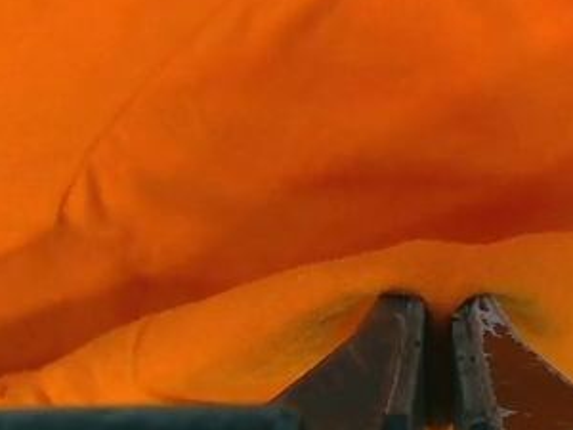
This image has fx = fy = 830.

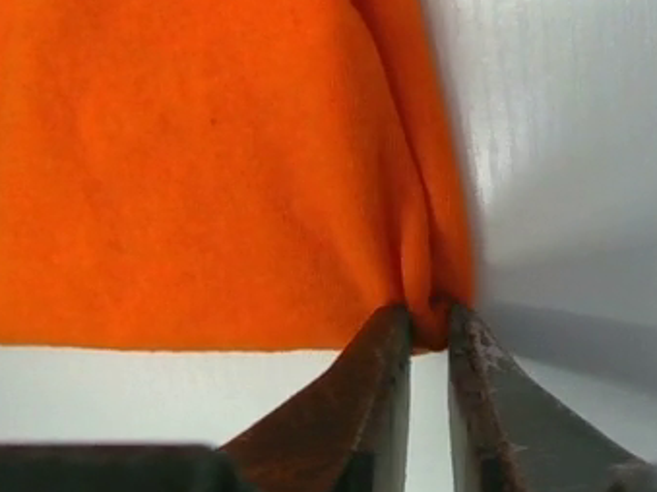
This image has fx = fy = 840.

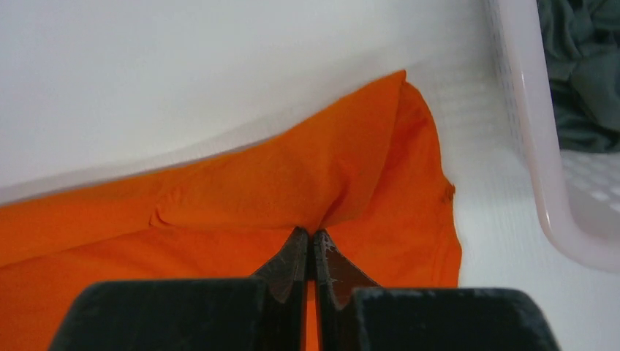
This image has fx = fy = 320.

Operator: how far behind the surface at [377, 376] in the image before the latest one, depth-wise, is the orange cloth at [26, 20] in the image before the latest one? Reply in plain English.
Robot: The camera's distance to the orange cloth at [26, 20] in the image before the latest one is greater than its distance to the surface at [377, 376] in the image before the latest one by 5.2 centimetres.
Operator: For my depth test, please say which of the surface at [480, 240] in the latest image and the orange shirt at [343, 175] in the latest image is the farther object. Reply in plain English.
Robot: Of the surface at [480, 240] in the latest image and the orange shirt at [343, 175] in the latest image, the more remote from the camera is the surface at [480, 240] in the latest image.
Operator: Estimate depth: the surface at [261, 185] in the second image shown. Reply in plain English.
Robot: From the lens, the surface at [261, 185] in the second image shown is about 15.1 centimetres away.
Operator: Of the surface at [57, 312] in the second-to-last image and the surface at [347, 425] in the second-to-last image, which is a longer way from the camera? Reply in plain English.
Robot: Measured from the camera, the farther of the surface at [57, 312] in the second-to-last image and the surface at [347, 425] in the second-to-last image is the surface at [57, 312] in the second-to-last image.
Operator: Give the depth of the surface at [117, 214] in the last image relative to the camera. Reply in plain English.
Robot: The photo places the surface at [117, 214] in the last image at a depth of 24.2 centimetres.
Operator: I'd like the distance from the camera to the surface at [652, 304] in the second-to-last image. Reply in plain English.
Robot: The surface at [652, 304] in the second-to-last image appears at a camera distance of 13.1 centimetres.
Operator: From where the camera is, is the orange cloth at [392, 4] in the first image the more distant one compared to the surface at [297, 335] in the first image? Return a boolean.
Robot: true
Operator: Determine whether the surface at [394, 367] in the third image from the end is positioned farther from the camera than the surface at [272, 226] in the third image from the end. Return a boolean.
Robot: false
